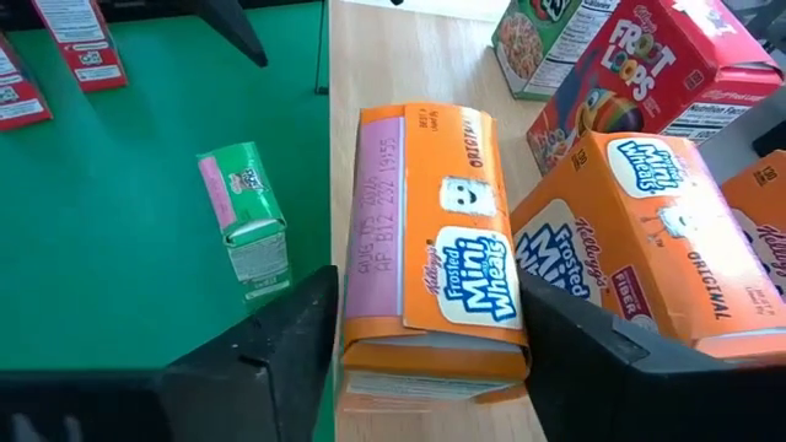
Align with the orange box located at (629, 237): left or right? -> right
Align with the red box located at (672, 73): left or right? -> right
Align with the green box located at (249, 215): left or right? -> left
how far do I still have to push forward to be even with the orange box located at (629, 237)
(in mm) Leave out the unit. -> 6
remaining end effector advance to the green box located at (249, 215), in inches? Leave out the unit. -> 5.3
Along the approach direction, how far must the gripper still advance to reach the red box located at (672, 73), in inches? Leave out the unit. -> 3.9
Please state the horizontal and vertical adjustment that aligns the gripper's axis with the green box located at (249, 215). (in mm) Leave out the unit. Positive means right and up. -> [-97, -28]
